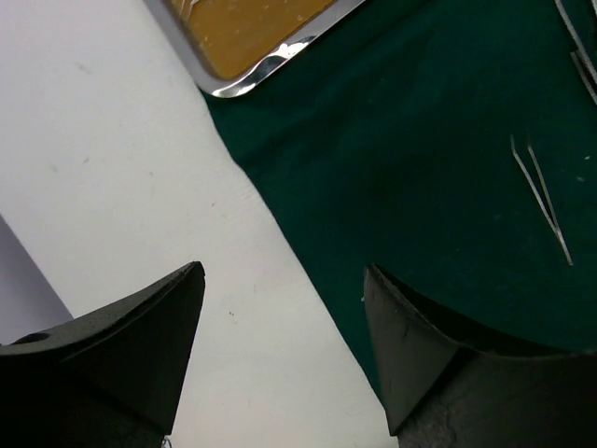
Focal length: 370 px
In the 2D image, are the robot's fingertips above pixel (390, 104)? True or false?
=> false
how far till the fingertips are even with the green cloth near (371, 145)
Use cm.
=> about 16.5 cm
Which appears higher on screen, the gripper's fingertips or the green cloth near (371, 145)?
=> the green cloth near (371, 145)
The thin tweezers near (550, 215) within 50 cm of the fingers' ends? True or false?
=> true
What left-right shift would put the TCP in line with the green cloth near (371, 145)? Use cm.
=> right: 6.5 cm
